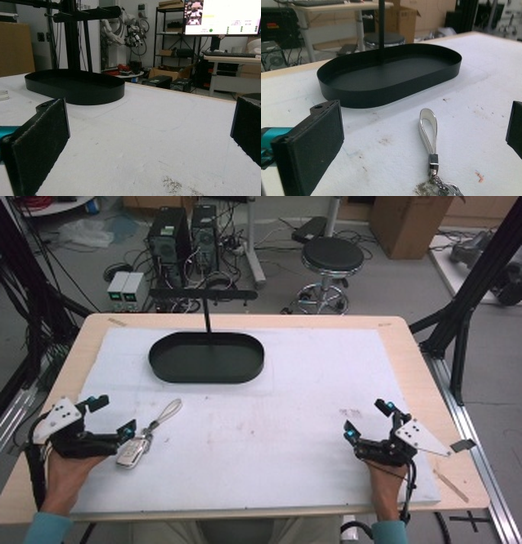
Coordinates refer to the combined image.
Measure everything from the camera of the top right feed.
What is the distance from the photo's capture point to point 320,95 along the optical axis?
0.969ft

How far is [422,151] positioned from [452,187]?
0.165 ft

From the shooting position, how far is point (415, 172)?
0.174 metres

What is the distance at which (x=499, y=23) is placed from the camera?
3.557m

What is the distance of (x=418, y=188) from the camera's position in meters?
0.160

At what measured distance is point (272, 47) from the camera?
59.86 inches

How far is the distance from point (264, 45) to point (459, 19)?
2.750 meters

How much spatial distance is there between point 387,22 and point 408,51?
2052 millimetres

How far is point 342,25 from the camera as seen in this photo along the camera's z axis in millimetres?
2078

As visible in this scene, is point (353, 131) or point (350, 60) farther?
point (350, 60)

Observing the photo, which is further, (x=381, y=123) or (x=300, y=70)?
(x=300, y=70)

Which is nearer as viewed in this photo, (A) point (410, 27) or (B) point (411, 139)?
(B) point (411, 139)

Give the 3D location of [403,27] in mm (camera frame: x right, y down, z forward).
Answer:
(165, -897, 2230)

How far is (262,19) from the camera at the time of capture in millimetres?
2310

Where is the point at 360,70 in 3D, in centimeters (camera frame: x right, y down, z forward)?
(-6.3, -5.9, 37.7)

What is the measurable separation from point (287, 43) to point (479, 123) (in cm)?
288.8

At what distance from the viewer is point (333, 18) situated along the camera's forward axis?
2160mm
